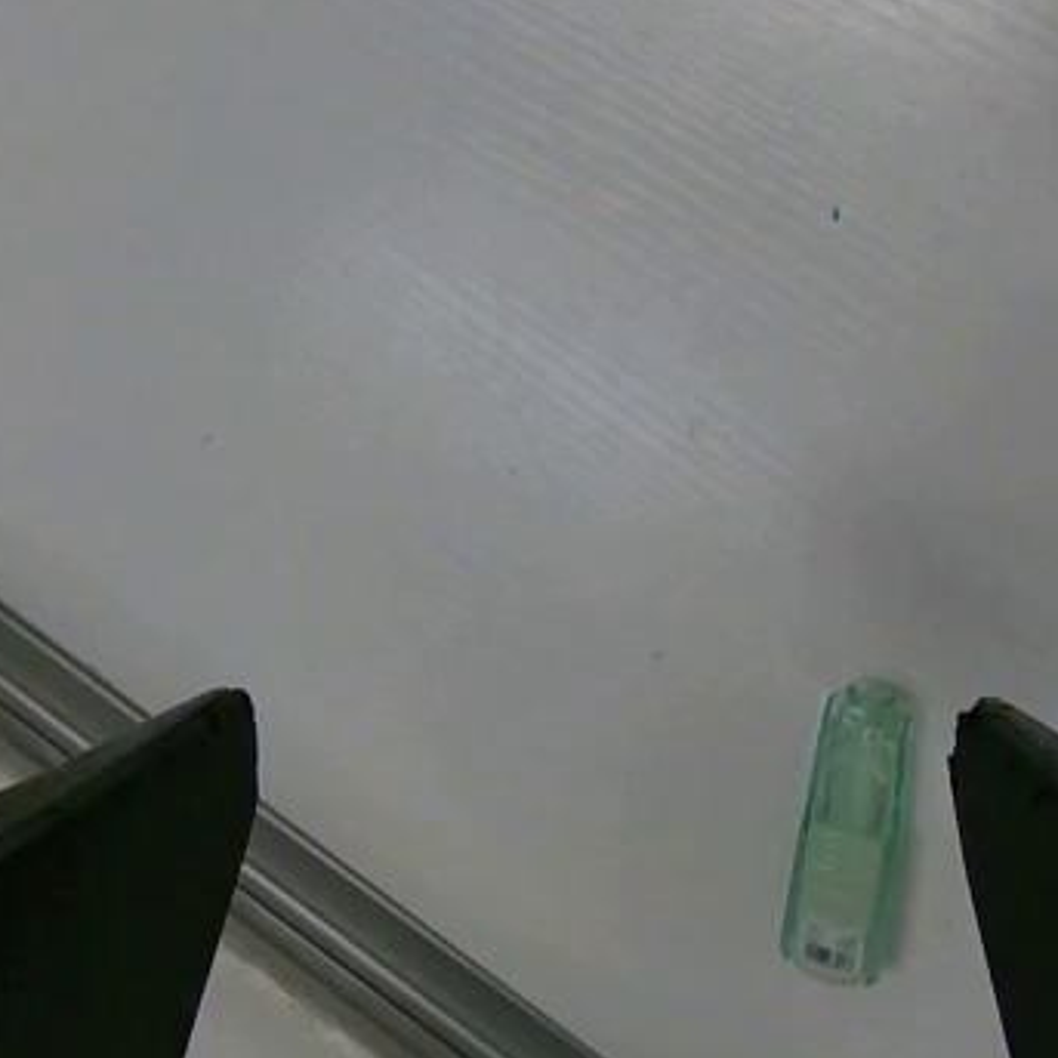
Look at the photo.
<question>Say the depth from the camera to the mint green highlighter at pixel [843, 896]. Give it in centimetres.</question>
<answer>30 cm.</answer>
